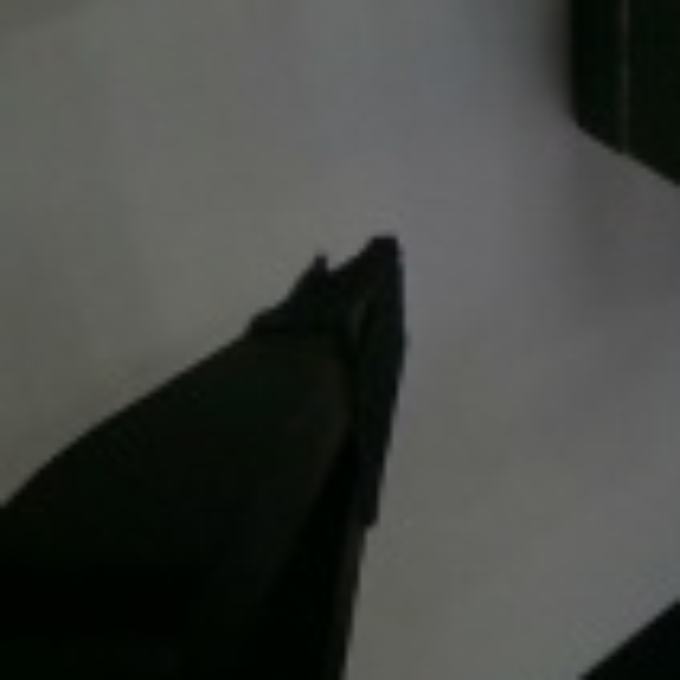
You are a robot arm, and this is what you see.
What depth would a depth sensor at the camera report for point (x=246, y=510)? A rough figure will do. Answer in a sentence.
Seen from the camera, point (x=246, y=510) lies at a depth of 3 inches.
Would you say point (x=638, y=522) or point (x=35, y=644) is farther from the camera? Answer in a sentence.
Of point (x=638, y=522) and point (x=35, y=644), the one with the larger depth is point (x=638, y=522).
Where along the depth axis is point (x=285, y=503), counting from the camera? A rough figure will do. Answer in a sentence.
The picture puts point (x=285, y=503) at a depth of 4 inches.
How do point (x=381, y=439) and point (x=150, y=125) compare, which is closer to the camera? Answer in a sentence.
In this photo, of point (x=381, y=439) and point (x=150, y=125), the one closer to the camera is point (x=381, y=439).
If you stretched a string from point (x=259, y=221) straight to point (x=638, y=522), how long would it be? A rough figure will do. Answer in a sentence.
Point (x=259, y=221) and point (x=638, y=522) are 6 inches apart.
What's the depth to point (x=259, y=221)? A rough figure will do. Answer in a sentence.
The distance from the camera to point (x=259, y=221) is 9 inches.
